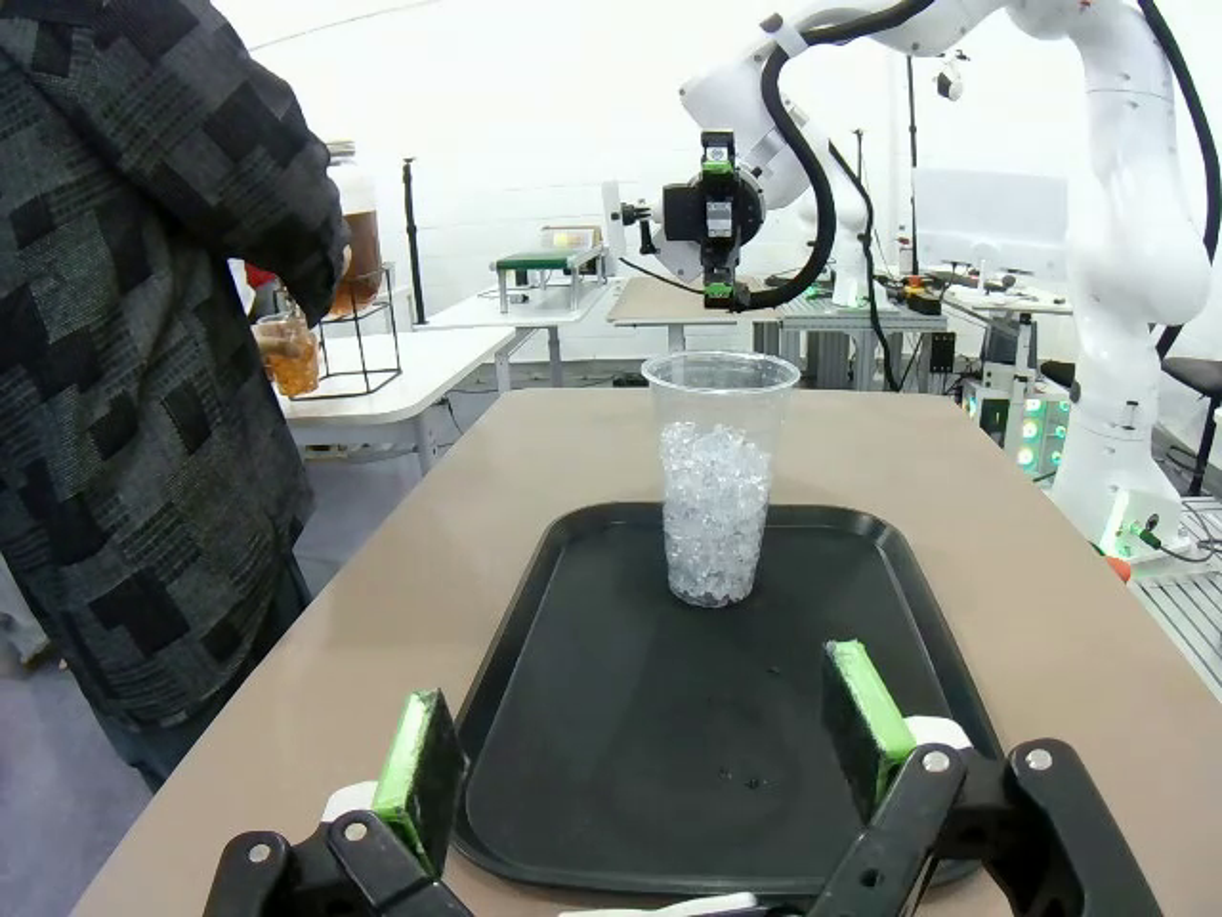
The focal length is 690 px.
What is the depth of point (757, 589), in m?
0.447
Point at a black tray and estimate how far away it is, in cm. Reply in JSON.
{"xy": [646, 744], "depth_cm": 32.6}
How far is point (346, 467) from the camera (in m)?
3.292
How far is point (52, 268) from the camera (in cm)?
30.0
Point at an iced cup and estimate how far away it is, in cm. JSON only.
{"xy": [718, 402], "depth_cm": 36.8}
